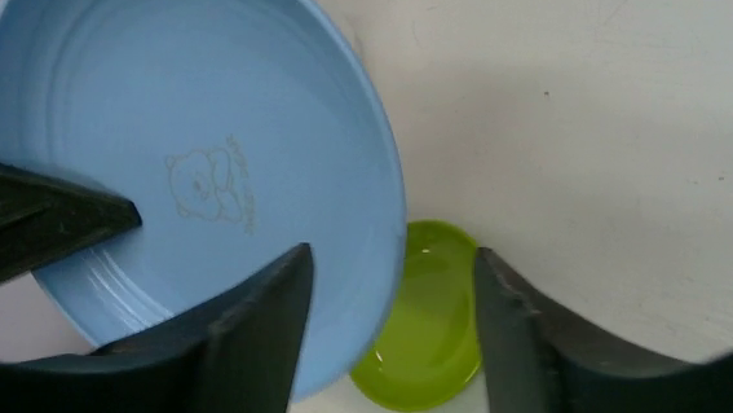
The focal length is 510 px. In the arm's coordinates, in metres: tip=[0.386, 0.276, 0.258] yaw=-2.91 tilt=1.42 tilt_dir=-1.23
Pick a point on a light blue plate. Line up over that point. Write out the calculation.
Light blue plate: pixel (176, 79)
Where the gripper would land: (609, 376)
Gap right in the image ≈ -0.091 m
Gap up in the image ≈ 0.089 m
Image right, in the arm's axes = (cos(yaw), sin(yaw)) = (cos(-2.91), sin(-2.91)) = (-0.973, -0.230)
Image up, in the arm's axes = (-sin(yaw), cos(yaw)) = (0.230, -0.973)
Move = gap right × image right + gap up × image up = -0.091 × (-0.973, -0.230) + 0.089 × (0.230, -0.973) = (0.109, -0.066) m
Goal = tip + move = (0.386, 0.276) + (0.109, -0.066) = (0.495, 0.210) m
Length of the move = √(0.109² + (-0.066)²) = 0.127 m
Lined up before the move (within 0.02 m)? 0.127 ≥ 0.02, so no
